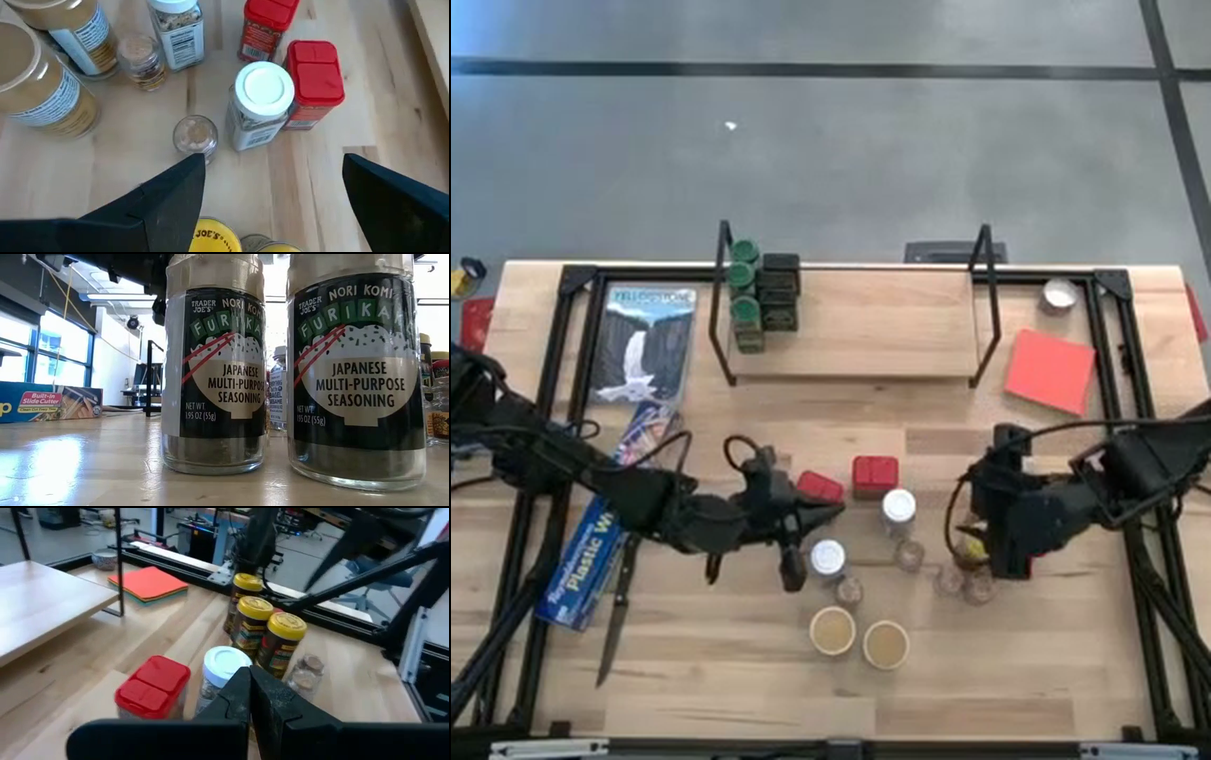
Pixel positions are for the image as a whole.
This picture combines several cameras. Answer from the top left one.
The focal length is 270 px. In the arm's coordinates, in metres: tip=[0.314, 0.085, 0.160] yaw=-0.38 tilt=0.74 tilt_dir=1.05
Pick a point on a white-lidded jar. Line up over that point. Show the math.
White-lidded jar: pixel (260, 104)
Where the gripper would land: (239, 199)
Error right in the image ≈ 0.005 m
Error up in the image ≈ 0.056 m
Image right, in the arm's axes = (cos(yaw), sin(yaw)) = (cos(-0.38), sin(-0.38)) = (0.929, -0.371)
Image up, in the arm's axes = (-sin(yaw), cos(yaw)) = (0.371, 0.929)
Move = error right × image right + error up × image up = 0.005 × (0.929, -0.371) + 0.056 × (0.371, 0.929) = (0.025, 0.050) m
New position = tip + move = (0.314, 0.085) + (0.025, 0.050) = (0.339, 0.135) m
Distance to move = √(0.025² + 0.050²) = 0.056 m
Lined up to begin with (within 0.02 m)? 0.056 ≥ 0.02, so no
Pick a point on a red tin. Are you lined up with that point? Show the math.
Red tin: pixel (316, 81)
Where the gripper would land: (239, 199)
Error right in the image ≈ 0.059 m
Error up in the image ≈ 0.093 m
Image right, in the arm's axes = (cos(yaw), sin(yaw)) = (cos(-0.38), sin(-0.38)) = (0.929, -0.371)
Image up, in the arm's axes = (-sin(yaw), cos(yaw)) = (0.371, 0.929)
Move = error right × image right + error up × image up = 0.059 × (0.929, -0.371) + 0.093 × (0.371, 0.929) = (0.089, 0.065) m
New position = tip + move = (0.314, 0.085) + (0.089, 0.065) = (0.403, 0.150) m
Distance to move = √(0.089² + 0.065²) = 0.110 m
Lined up (within 0.02 m)? 0.110 ≥ 0.02, so no
